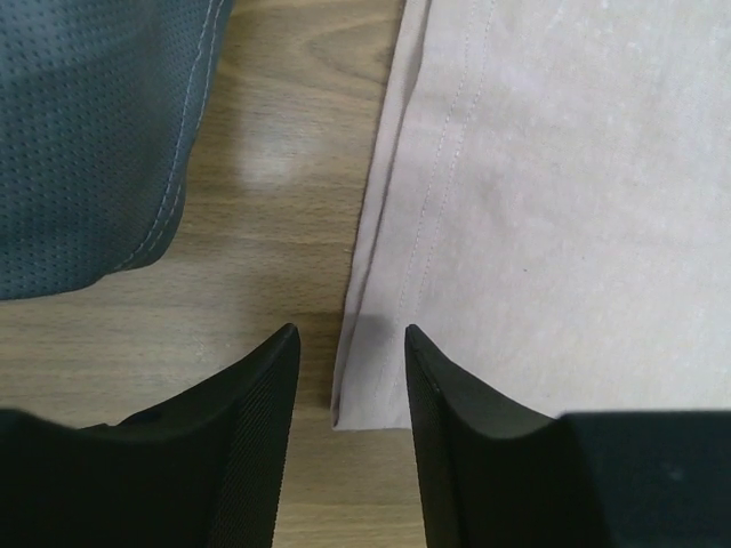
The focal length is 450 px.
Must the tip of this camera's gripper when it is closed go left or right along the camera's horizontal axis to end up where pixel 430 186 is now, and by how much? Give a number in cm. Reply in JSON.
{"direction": "right", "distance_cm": 2.9}

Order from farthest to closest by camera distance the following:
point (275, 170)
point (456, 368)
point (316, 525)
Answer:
point (316, 525)
point (275, 170)
point (456, 368)

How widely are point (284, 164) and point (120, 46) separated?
0.08m

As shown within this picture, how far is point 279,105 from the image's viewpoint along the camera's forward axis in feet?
0.49

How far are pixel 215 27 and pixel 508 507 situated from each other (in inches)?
4.94

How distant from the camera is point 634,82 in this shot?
0.541ft

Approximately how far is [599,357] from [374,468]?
0.335ft

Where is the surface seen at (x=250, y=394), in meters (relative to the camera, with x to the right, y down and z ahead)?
(-0.024, 0.023, 0.089)

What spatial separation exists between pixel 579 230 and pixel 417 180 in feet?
0.22

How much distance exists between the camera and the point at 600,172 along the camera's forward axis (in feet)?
0.56

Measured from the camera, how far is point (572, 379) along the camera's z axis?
7.18 inches

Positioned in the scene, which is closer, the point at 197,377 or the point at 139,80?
the point at 139,80

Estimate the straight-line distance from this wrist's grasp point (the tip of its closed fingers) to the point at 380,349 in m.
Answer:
0.02

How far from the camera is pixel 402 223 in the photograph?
16.2 cm

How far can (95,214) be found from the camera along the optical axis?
7.5cm

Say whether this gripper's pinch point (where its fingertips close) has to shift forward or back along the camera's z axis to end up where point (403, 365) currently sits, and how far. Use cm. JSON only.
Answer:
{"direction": "forward", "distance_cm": 2.2}

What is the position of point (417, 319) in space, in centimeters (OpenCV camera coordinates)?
(1.8, 1.5, 16.9)

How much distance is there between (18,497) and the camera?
3.4 centimetres

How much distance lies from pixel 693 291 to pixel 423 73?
142 millimetres

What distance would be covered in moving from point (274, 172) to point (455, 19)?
0.267 feet

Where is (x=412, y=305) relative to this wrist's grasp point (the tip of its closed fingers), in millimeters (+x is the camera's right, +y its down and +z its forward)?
(23, -9, 19)

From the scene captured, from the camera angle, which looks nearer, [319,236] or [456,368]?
[456,368]

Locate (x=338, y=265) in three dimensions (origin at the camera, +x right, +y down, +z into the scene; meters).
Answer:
(-0.011, -0.005, 0.162)

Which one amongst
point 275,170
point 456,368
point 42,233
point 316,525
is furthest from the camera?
point 316,525

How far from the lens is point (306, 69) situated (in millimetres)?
149

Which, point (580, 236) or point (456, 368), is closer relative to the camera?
point (456, 368)

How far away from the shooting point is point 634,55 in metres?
0.16
